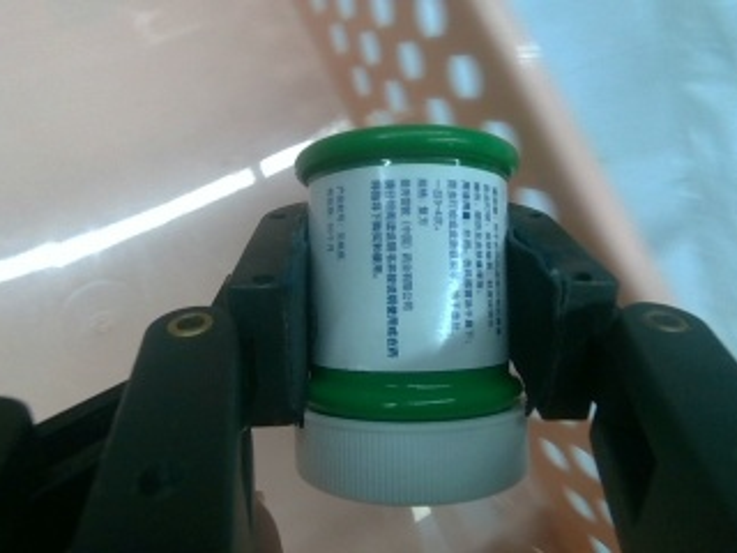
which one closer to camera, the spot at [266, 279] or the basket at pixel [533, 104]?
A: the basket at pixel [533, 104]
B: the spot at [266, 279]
B
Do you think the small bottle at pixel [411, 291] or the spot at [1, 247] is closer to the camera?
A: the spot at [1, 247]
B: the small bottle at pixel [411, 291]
B
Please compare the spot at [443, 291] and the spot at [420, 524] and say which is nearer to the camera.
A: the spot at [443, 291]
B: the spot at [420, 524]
A
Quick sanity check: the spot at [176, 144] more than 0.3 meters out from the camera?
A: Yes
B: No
B
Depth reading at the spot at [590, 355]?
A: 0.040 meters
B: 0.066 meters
B
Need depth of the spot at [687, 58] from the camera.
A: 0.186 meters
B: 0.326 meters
A
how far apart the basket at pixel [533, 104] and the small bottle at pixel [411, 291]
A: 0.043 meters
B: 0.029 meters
A
